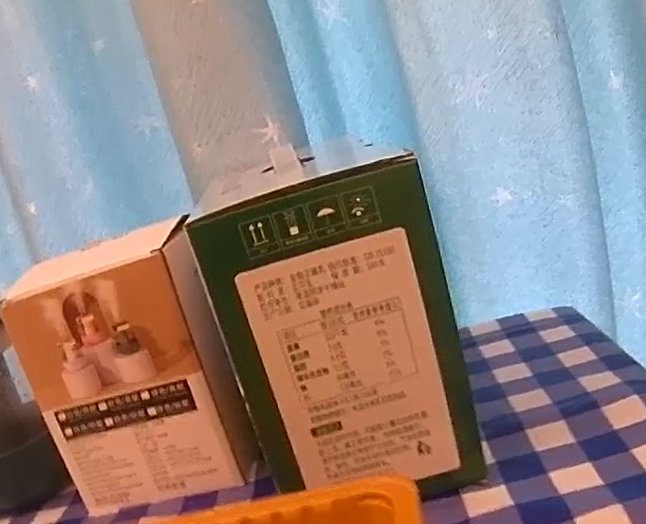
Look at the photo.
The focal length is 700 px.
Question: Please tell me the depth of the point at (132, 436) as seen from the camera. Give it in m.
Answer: 0.486 m.

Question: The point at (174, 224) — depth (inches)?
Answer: 20.0 in.

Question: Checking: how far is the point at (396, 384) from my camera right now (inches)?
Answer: 15.5 in.

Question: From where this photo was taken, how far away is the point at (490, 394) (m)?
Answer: 0.520 m.

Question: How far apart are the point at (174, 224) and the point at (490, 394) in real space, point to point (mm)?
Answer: 266 mm.

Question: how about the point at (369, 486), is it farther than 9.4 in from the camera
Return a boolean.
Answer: True

